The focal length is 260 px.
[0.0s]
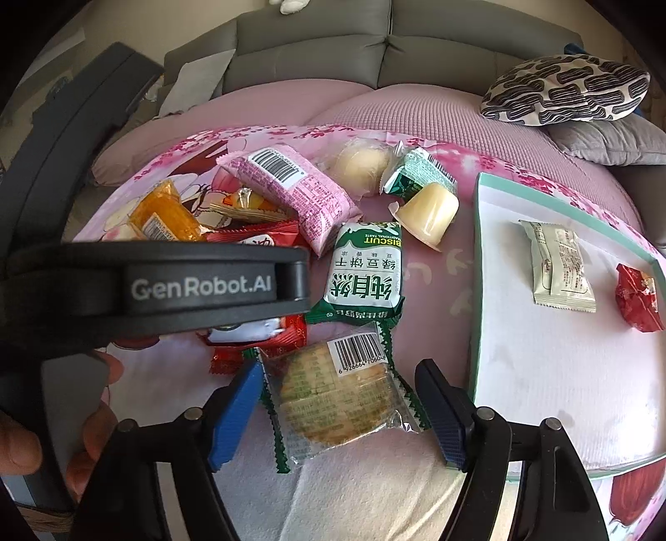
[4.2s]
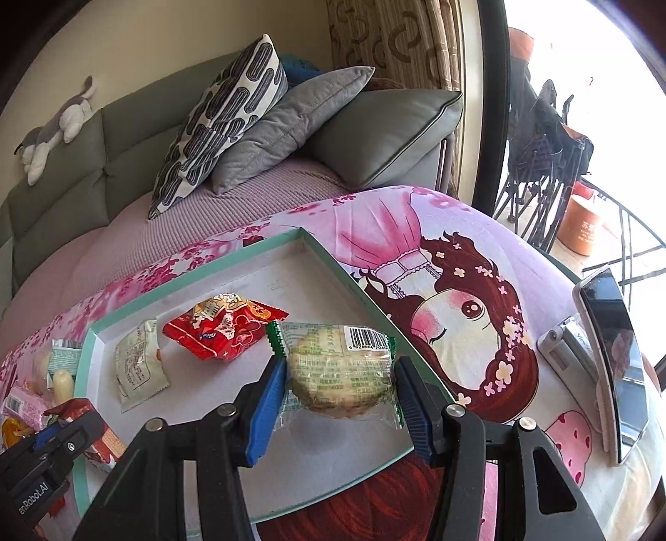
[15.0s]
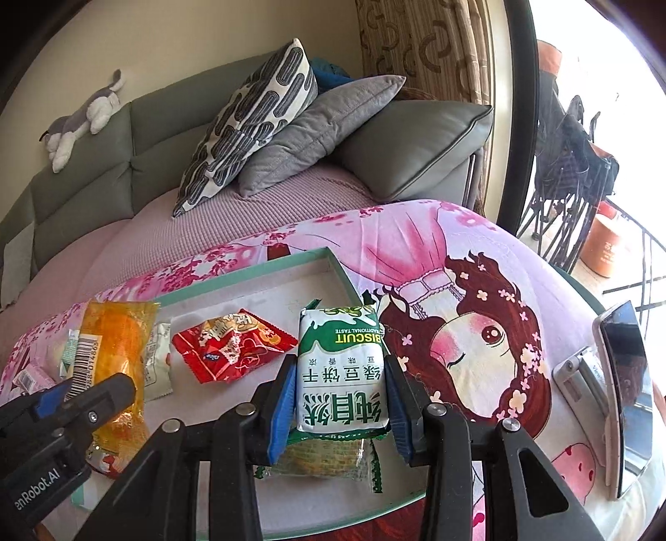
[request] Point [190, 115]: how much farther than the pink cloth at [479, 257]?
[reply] around 0.404m
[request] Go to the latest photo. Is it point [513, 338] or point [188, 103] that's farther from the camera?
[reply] point [188, 103]
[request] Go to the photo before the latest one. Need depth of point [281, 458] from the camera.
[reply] around 0.133m
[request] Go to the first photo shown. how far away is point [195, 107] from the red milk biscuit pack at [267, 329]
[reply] around 1.133m
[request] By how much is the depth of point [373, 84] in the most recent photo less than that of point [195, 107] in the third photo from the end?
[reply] 0.345m
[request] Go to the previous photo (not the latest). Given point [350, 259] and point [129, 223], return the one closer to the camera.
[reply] point [350, 259]
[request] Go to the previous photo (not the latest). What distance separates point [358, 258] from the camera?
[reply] around 0.266m
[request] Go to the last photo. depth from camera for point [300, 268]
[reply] around 0.261m
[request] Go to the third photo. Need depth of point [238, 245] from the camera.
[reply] around 0.333m
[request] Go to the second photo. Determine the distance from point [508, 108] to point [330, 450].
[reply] around 0.978m
